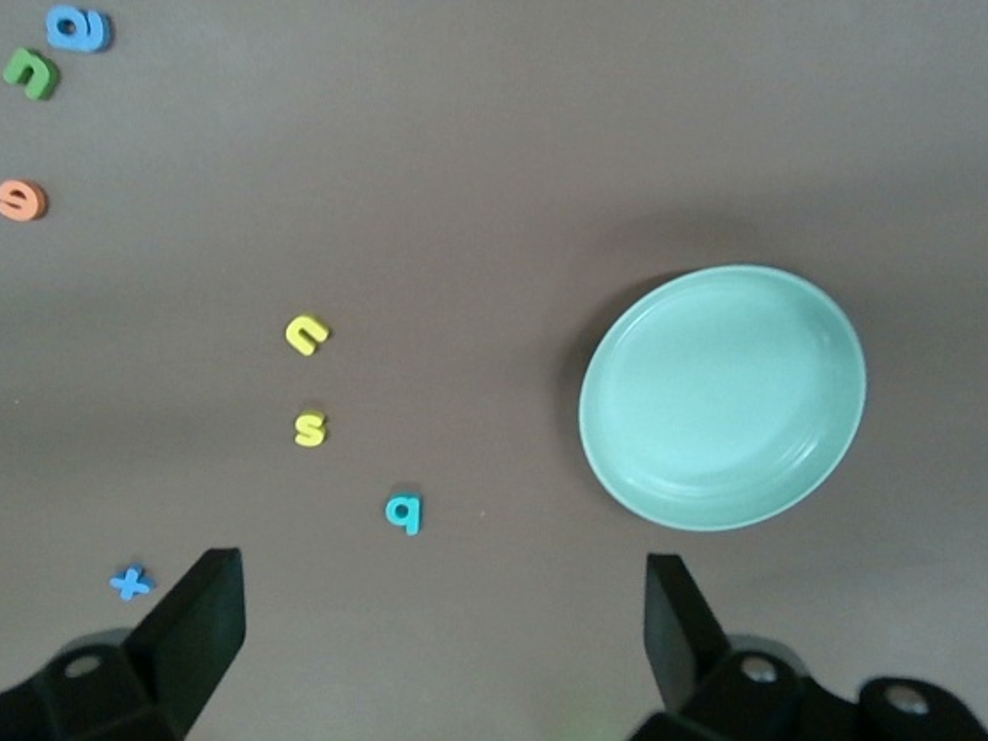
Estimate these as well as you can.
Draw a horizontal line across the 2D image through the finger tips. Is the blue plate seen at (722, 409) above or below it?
Above.
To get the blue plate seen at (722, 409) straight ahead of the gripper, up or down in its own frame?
Down.
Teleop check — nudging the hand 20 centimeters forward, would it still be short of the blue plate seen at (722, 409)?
Yes.
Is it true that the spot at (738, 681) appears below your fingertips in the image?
Yes.
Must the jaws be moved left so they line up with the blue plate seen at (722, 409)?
No.
